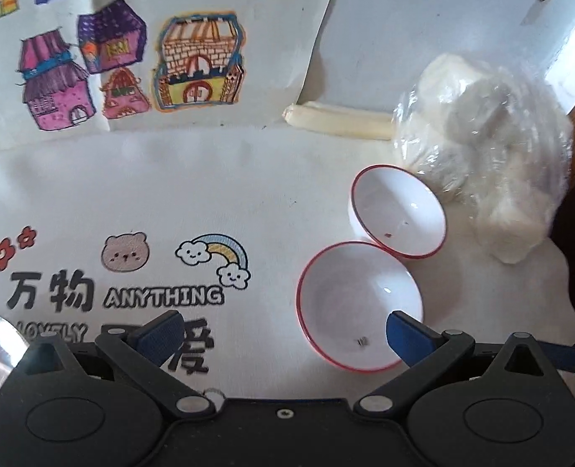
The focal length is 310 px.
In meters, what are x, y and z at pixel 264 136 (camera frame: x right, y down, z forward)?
(-0.022, -0.095, 0.296)

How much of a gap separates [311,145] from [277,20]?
0.127m

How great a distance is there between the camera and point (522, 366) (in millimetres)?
68

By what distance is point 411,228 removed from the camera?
267 millimetres

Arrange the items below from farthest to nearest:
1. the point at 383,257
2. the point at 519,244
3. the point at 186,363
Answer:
the point at 519,244
the point at 383,257
the point at 186,363

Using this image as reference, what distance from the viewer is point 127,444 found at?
0.041 m

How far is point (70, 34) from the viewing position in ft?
0.559

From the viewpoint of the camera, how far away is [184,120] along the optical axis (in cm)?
28.1

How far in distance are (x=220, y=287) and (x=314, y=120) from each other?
185 mm

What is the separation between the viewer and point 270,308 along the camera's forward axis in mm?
217

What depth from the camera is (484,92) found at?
192 mm

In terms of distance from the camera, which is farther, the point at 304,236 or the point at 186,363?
the point at 304,236

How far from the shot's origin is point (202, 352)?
19.2 cm

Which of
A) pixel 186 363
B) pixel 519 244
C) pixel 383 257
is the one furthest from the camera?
pixel 519 244

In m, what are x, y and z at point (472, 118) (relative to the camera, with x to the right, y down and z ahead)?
(0.151, -0.095, 0.211)

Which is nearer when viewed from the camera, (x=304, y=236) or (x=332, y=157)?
(x=304, y=236)

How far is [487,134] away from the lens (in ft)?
0.718

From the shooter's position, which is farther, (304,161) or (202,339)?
(304,161)

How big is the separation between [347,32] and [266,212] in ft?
0.597

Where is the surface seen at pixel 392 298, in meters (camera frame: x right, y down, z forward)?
(0.077, 0.047, 0.215)

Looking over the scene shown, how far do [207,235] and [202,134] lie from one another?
4.36 inches

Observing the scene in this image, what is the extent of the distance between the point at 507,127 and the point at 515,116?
0.50 inches

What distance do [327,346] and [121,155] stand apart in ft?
0.793
